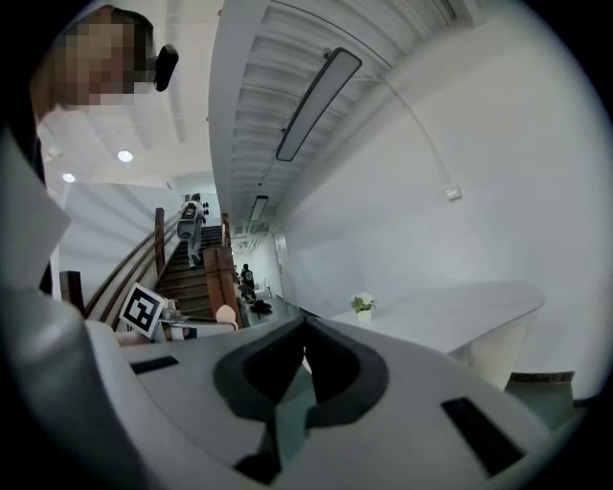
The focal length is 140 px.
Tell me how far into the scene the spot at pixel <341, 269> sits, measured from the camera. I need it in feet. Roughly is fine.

I'd say 6 feet.

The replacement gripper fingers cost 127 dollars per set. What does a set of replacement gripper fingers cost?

A set costs 127 dollars.

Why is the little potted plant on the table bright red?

It's green, not red.

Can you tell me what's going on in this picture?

A fisheye view past a gripper shows a white-walled interior with a person on a wooden staircase, a white table holding a small plant, and someone close by at the upper left.

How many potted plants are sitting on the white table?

One.

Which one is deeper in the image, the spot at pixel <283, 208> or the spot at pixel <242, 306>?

The spot at pixel <283, 208> is the farther one.

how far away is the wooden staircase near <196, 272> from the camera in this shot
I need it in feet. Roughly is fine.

Looks like 7 feet.

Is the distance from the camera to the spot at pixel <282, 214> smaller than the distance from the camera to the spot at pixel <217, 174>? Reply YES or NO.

NO

